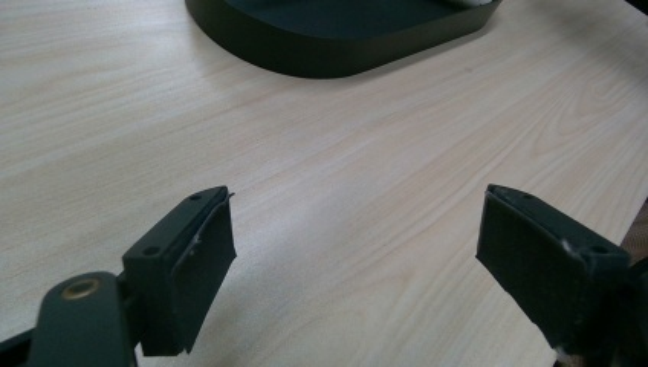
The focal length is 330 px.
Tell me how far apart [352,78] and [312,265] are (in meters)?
0.128

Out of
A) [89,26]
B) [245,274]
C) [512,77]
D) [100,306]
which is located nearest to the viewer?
[100,306]

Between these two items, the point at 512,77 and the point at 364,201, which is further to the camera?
the point at 512,77

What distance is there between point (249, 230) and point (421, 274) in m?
0.081

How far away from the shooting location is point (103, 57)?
0.171 m

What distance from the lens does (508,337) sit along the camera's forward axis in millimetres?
149

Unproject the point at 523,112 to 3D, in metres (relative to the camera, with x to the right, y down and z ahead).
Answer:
(0.149, -0.054, 0.247)

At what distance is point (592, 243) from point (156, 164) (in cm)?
15.5

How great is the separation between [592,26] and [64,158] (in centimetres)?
50.3

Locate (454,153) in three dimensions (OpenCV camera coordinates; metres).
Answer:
(0.080, -0.019, 0.204)

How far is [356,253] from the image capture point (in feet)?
0.499

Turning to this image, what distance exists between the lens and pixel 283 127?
0.179m

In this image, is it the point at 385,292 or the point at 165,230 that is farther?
the point at 385,292

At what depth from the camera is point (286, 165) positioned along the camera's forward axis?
167mm

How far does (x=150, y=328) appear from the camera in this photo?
0.065 meters

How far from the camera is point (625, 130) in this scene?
0.272 m

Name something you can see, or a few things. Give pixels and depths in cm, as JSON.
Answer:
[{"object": "tray", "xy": [336, 57], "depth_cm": 19.5}]

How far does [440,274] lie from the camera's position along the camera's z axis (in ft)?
0.516
